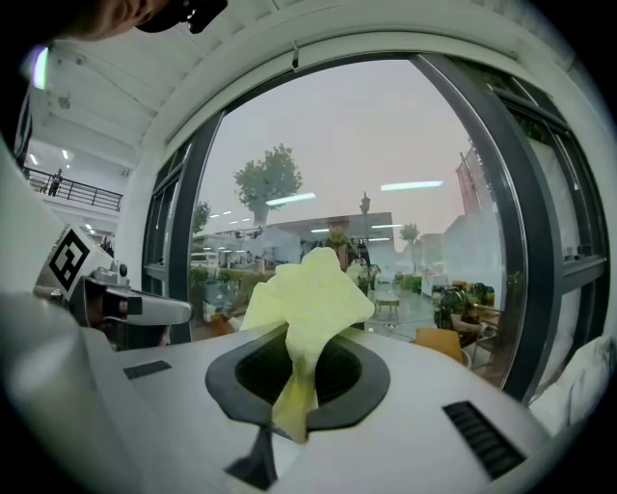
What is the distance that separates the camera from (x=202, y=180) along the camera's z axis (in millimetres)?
849

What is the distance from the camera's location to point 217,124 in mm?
892

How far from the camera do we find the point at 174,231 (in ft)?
2.25

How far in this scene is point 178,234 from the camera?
71.4 centimetres

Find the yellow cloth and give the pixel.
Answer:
[304, 303]

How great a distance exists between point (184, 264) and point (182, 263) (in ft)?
0.05

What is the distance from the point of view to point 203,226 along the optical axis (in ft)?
2.65

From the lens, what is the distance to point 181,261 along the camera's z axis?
72.2cm

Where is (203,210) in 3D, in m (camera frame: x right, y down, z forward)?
(-0.676, -0.237, 0.823)

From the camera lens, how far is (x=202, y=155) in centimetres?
83.2

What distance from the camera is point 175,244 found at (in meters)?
0.69

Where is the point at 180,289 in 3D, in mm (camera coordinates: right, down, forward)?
(-763, 261, 696)
